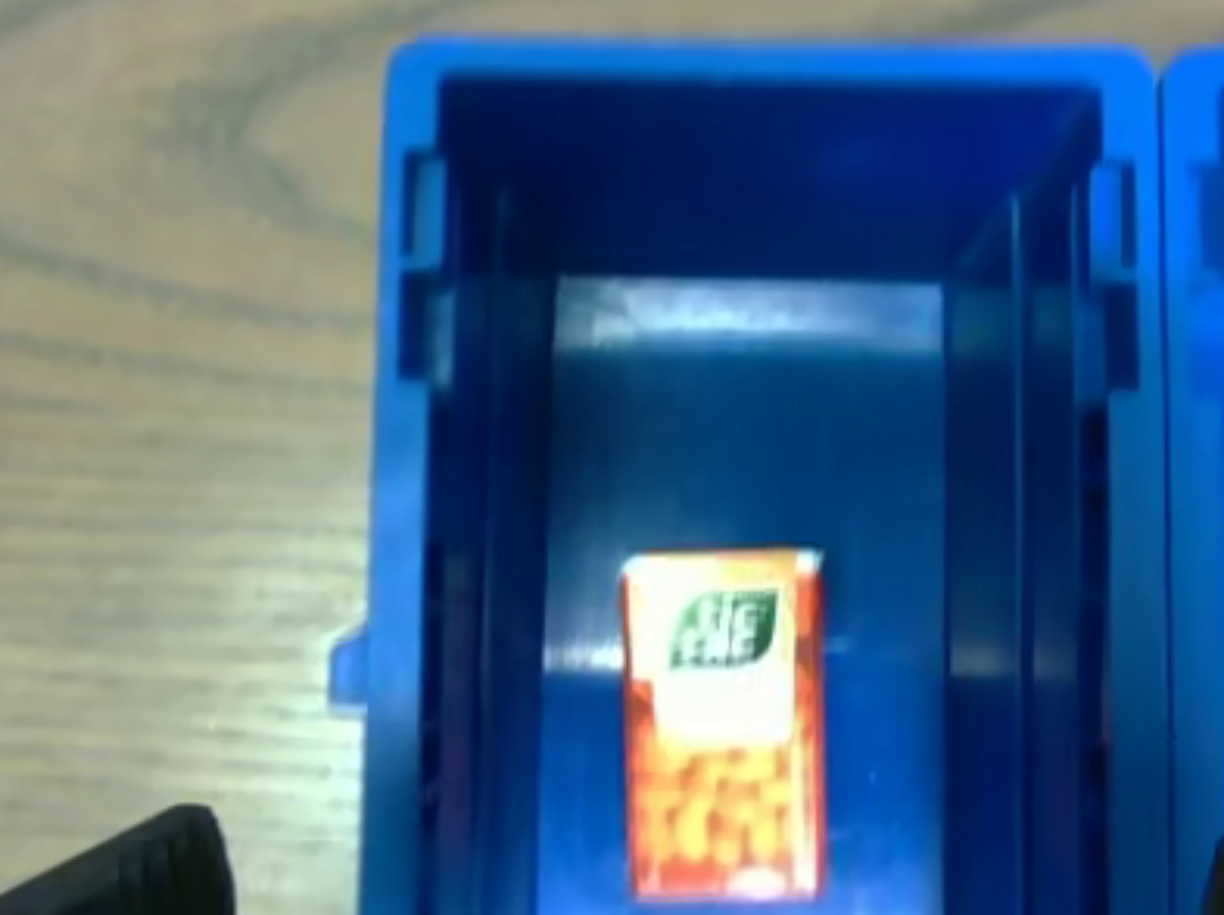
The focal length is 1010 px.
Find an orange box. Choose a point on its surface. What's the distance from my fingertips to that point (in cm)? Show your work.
Where the fingertips would meet: at (697, 880), depth ≈ 9.6 cm
Orange box: at (721, 608), depth ≈ 16.0 cm
Forward = object depth - fingertip depth = 16.0 - 9.6 = 6.4 cm
Right of the fingertips ≈ 0.4 cm
Down from the fingertips ≈ -2.0 cm
Total distance = √(forward² + right² + down²) = √(6.4² + 0.4² + (-2.0)²) = 6.7 cm
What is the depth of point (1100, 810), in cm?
12.8
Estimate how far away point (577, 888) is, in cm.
20.0
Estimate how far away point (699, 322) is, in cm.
20.9
